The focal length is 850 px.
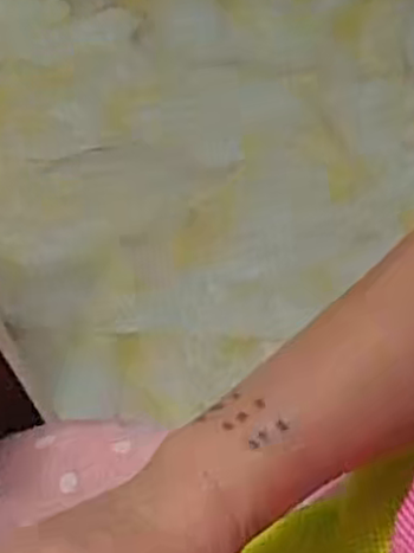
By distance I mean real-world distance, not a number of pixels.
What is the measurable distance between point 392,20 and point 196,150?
0.471 metres

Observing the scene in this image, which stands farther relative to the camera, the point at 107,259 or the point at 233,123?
the point at 233,123

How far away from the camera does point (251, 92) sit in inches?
62.59

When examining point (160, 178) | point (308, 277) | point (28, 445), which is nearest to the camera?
point (28, 445)

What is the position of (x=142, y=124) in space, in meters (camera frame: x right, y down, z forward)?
(-0.109, -0.261, 1.486)

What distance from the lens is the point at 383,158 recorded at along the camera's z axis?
1.436 meters

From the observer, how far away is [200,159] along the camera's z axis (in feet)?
5.073

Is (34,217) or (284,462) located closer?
(284,462)

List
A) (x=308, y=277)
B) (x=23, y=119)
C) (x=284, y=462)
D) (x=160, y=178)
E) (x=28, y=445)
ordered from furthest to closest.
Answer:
(x=23, y=119) > (x=160, y=178) > (x=308, y=277) > (x=28, y=445) > (x=284, y=462)

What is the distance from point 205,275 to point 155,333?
0.118 m

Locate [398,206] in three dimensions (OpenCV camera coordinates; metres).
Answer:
(0.306, -0.112, 1.343)

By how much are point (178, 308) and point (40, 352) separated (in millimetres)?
197

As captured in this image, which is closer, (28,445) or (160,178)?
(28,445)

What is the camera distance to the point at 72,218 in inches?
51.46

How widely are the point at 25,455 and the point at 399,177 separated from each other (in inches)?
40.10

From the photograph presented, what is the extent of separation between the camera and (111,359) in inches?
45.04

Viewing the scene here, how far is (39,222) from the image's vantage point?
4.225 feet

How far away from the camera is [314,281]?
1.246 m

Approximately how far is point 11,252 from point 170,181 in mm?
274

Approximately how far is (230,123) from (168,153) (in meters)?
0.135

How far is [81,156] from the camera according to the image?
4.704ft

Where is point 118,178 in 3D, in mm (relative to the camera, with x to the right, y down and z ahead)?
(-139, -158, 1390)

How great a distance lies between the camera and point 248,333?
119.3cm
